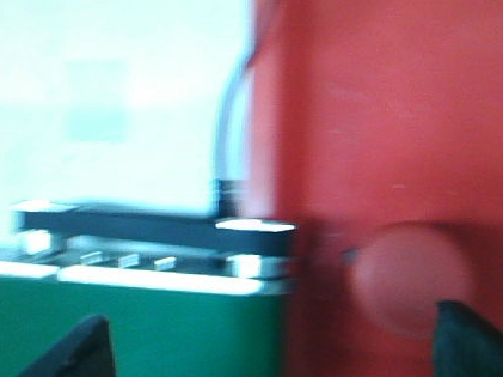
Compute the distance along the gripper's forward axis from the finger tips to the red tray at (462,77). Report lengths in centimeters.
16.1

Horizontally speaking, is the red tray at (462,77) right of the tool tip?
yep

